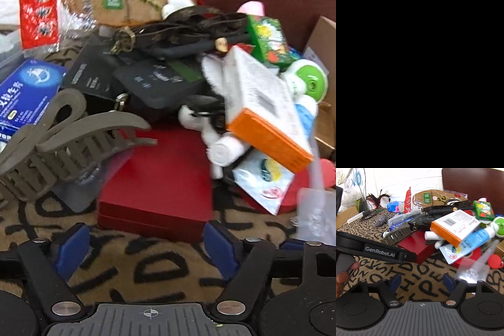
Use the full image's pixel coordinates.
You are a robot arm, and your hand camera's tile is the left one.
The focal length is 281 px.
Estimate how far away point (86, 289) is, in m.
0.151
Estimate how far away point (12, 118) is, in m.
0.191
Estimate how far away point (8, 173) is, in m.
0.157
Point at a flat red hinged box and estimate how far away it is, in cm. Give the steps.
Position in the image: (156, 182)
Opposite edges: (115, 172), (212, 189)
Span in the image = sqrt((212 - 115)^2 + (189 - 172)^2) = 98 px
Actual span ≈ 6.5 cm
Depth = focal length * actual span / span in the image = 281 * 6.5 / 98 = 18.6 cm
